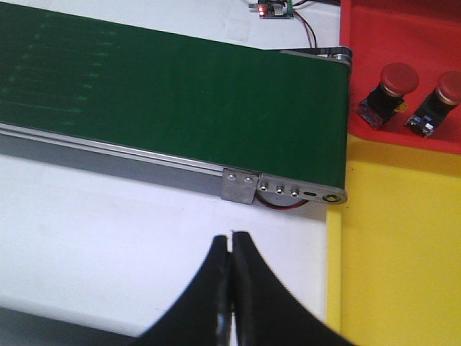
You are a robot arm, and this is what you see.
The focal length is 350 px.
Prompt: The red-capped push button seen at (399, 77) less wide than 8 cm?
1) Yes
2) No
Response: 1) Yes

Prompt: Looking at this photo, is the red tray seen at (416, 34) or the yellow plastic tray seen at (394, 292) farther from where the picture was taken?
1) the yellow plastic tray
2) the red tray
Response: 2) the red tray

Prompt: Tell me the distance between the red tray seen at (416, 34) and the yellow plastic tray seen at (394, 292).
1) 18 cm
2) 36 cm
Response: 2) 36 cm

